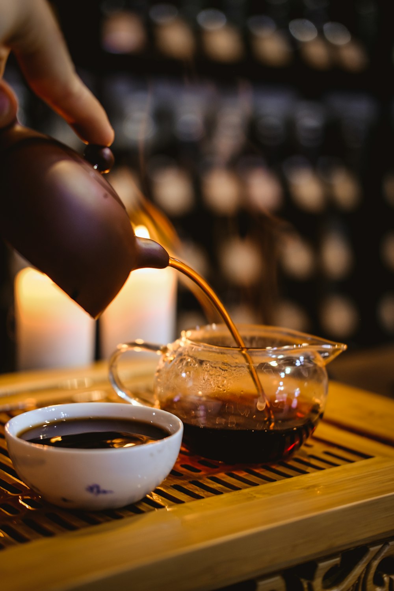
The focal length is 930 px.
more distant of the white ceramic teacup / the glass pitcher handle: the glass pitcher handle
measured depth of the glass pitcher spout at (305, 342): 52.3 cm
the glass pitcher spout at (305, 342) max extent: 4.5 cm
the white ceramic teacup overall length: 7.3 cm
depth reading for the glass pitcher at (235, 392): 47.9 cm
required jaw opening for the glass pitcher handle: 3.1 cm
